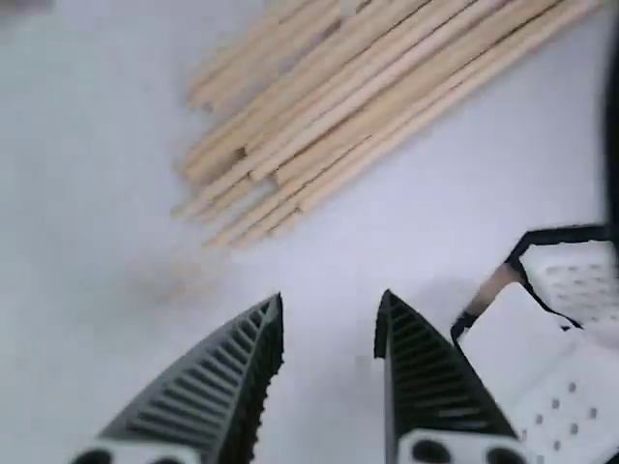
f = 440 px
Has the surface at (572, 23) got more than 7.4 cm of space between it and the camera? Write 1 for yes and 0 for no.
1
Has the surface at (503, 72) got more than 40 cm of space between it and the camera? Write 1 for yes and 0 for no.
0
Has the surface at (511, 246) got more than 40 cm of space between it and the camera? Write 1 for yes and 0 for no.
0
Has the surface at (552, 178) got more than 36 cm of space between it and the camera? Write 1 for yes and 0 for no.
0
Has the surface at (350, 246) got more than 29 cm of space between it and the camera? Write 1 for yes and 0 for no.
0
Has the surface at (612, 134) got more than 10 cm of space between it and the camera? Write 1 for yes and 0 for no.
1
